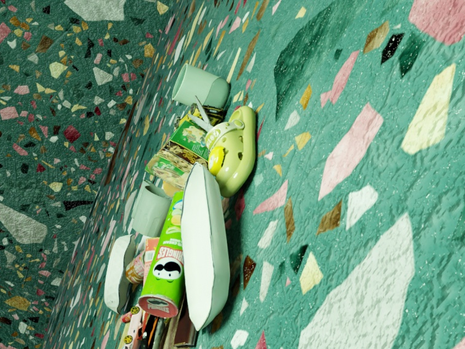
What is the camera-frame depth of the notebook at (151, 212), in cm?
145.1
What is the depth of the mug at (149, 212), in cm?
134.8
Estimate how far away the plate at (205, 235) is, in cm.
86.5
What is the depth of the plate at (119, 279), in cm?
142.9
